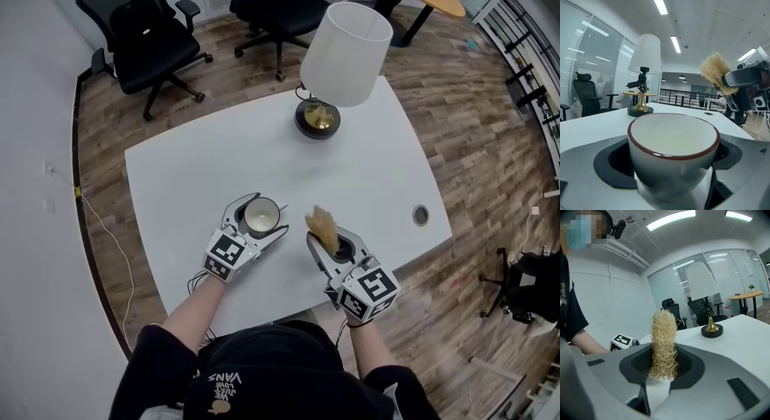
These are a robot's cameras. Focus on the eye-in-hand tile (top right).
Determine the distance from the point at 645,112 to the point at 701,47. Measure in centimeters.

I'd say 493.9 centimeters.

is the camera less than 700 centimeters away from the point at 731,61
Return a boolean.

true

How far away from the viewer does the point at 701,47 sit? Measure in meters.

The point at 701,47 sits about 3.235 meters away.

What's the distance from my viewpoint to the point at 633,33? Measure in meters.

Around 1.775 meters.

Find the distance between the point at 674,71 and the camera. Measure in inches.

Estimated at 179.1 inches.

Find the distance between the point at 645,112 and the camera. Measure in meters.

It's 0.332 meters away.

